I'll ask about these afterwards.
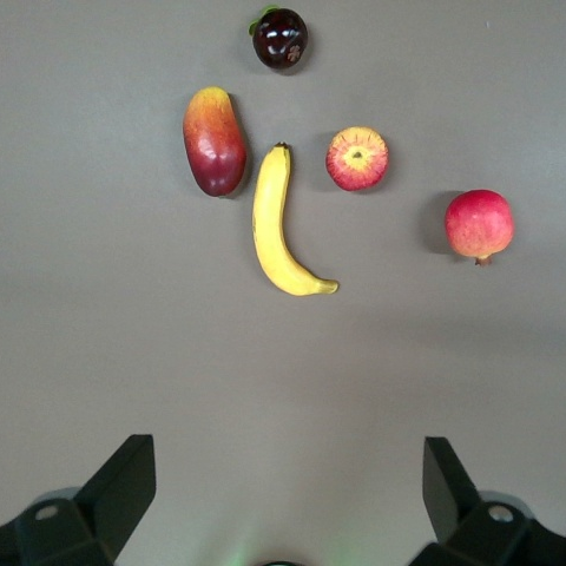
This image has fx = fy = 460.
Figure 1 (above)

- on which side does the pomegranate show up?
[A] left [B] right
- [B]
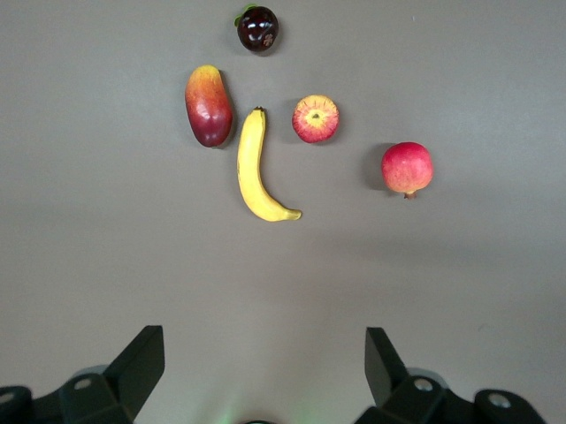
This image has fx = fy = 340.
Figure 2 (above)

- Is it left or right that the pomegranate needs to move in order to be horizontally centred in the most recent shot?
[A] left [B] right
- [A]
